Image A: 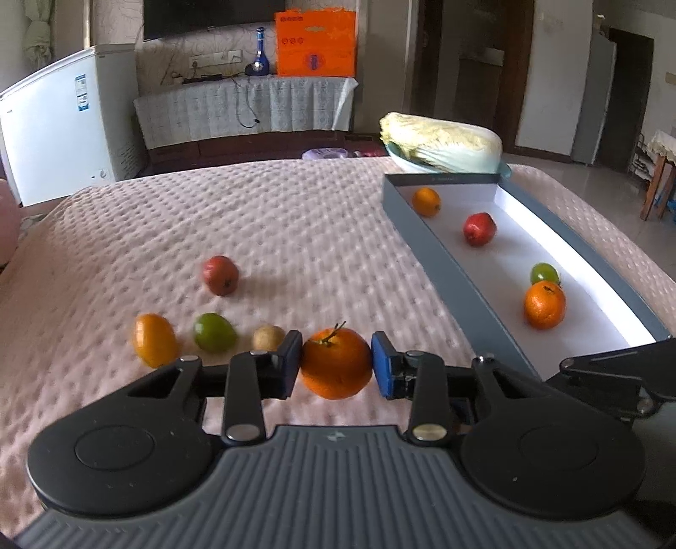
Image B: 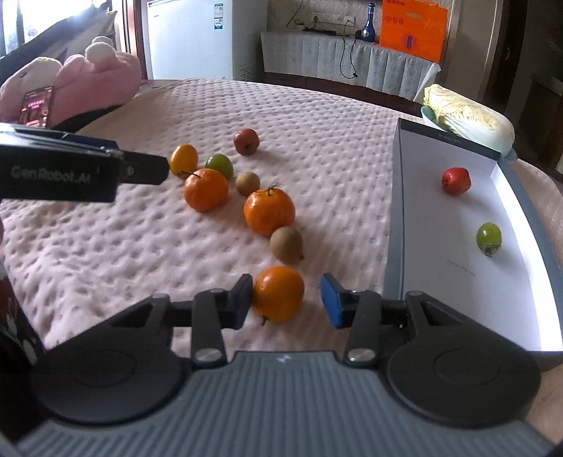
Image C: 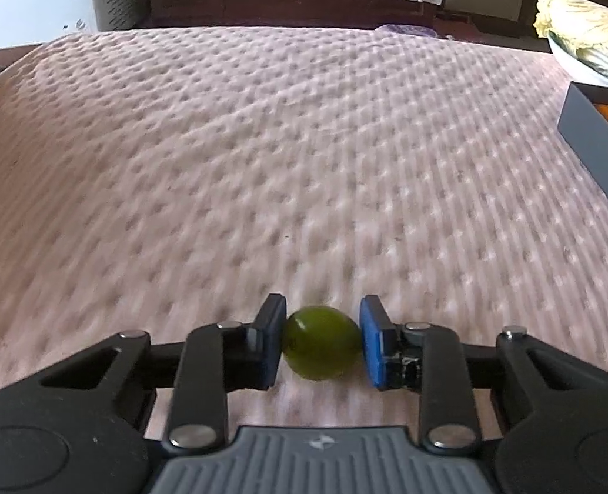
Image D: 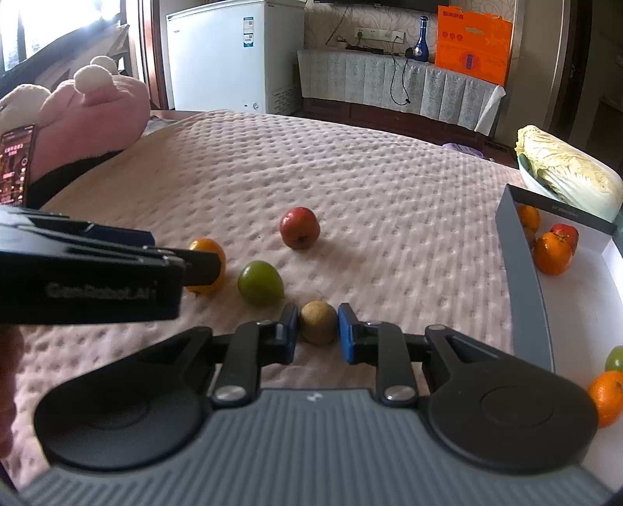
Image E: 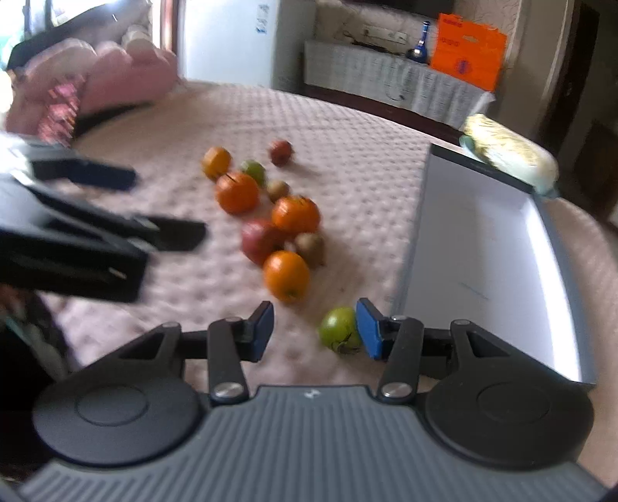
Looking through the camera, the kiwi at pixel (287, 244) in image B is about 18.3cm away.
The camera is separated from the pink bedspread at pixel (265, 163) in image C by 25.4cm.
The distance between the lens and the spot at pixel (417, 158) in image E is 41.5cm.
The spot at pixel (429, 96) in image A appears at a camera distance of 300.7cm.
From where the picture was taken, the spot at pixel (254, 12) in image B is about 150.9cm away.
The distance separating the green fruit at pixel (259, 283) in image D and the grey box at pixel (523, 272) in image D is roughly 18.5cm.
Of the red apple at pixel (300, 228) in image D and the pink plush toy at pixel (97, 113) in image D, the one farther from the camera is the pink plush toy.
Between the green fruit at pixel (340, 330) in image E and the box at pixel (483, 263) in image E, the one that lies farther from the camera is the box.
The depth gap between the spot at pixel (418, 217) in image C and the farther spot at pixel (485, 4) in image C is 153.2cm.
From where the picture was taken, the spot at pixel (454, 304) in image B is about 16.2cm away.
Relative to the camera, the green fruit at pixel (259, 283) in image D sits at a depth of 17.4cm.
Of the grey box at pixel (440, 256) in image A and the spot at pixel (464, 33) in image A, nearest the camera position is the grey box at pixel (440, 256) in image A.
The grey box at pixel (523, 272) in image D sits 16.9cm from the camera.
